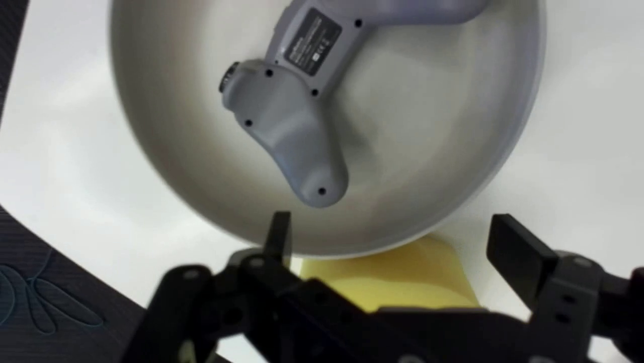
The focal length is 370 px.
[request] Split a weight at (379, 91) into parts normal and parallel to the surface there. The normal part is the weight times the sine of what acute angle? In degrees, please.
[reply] 88°.
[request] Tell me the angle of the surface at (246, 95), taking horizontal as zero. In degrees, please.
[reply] 14°.
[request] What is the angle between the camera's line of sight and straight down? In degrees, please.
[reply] 25°.
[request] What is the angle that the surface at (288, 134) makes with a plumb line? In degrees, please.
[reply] 82°.
